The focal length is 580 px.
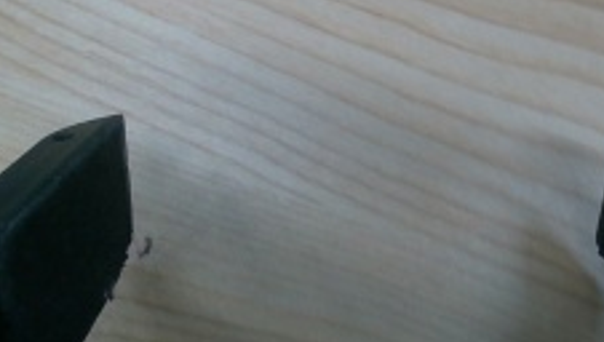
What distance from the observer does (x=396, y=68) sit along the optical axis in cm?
12.8

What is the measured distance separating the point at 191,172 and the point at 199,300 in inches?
1.01

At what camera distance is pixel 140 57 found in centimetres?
13.0

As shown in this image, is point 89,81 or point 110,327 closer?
point 110,327

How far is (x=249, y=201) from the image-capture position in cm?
11.6

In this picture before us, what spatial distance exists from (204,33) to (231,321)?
6.5 centimetres

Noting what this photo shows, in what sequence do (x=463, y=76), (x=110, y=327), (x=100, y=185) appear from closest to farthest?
1. (x=100, y=185)
2. (x=110, y=327)
3. (x=463, y=76)

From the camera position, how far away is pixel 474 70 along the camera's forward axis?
12.8cm

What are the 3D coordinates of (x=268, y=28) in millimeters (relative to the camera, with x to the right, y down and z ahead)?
(-8, -33, 133)

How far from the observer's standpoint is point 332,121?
123mm

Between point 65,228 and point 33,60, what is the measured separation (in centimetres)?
7.2

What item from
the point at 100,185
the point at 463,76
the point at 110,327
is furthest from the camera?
the point at 463,76

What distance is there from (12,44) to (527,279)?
0.400ft

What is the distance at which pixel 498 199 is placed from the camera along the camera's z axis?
0.116 meters

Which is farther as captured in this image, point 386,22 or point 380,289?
point 386,22

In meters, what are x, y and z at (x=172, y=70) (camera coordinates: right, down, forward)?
(-0.029, -0.022, 0.129)

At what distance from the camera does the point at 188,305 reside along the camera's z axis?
4.26 inches

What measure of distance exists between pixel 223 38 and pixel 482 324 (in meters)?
0.081

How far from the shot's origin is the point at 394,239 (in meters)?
0.113

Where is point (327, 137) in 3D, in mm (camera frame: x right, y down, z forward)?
(5, -7, 122)

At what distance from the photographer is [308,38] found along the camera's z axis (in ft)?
0.432

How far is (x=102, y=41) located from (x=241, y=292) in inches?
2.63

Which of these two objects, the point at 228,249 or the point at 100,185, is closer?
the point at 100,185
